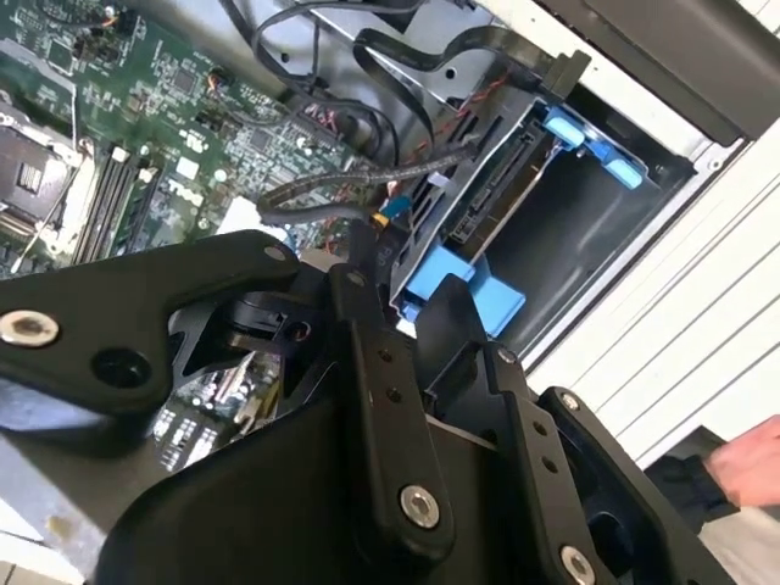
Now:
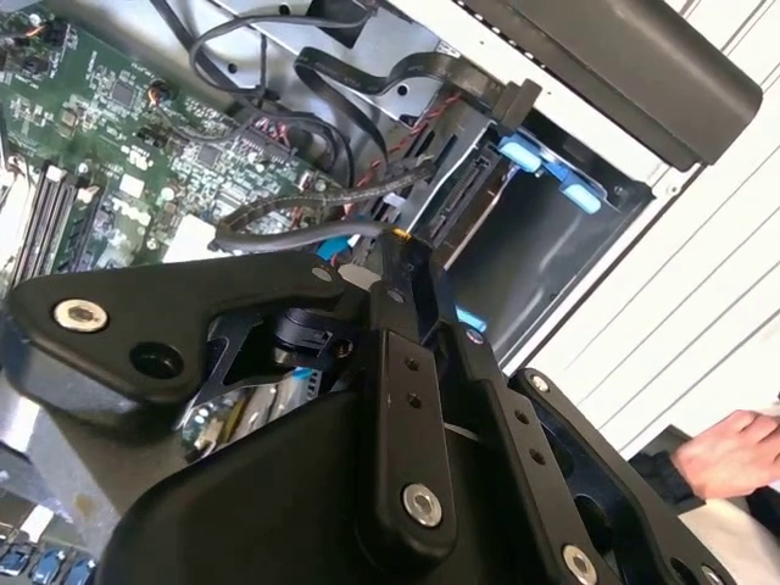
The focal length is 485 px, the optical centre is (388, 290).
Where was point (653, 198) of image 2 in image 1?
[695, 173]
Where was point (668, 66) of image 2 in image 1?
[713, 43]
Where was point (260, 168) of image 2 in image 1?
[308, 153]
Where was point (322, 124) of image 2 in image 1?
[369, 110]
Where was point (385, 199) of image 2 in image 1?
[429, 179]
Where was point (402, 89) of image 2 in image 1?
[450, 72]
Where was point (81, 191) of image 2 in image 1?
[142, 171]
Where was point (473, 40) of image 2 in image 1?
[525, 18]
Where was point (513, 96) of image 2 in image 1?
[563, 68]
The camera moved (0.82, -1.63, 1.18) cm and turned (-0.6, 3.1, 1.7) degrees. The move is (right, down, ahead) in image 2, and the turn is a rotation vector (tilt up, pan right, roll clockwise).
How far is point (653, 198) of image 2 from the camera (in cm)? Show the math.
In image 1: (695, 173)
Lens distortion: small
Corrected for the turn = (695, 173) rotated by (0.6, -3.1, -1.7) degrees = (657, 163)
Shift in y = 163 − 198 = -35 px
Pixels from centre = 163 − 290 = -127 px
Depth = (focal length × move down − pixels from centre × move ahead) / shift = (485 × (-1.63) − (-127) × 1.18) / (-35) = (-790.55 − (-149.86)) / (-35) = -640.69 / (-35) = 18.3 cm
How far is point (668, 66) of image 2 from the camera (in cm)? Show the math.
In image 1: (713, 43)
Lens distortion: small
Corrected for the turn = (713, 43) rotated by (0.6, -3.1, -1.7) degrees = (671, 36)
Shift in y = 36 − 66 = -30 px
Pixels from centre = 36 − 290 = -254 px
Depth = (focal length × move down − pixels from centre × move ahead) / shift = (485 × (-1.63) − (-254) × 1.18) / (-30) = (-790.55 − (-299.72)) / (-30) = -490.83 / (-30) = 16.4 cm
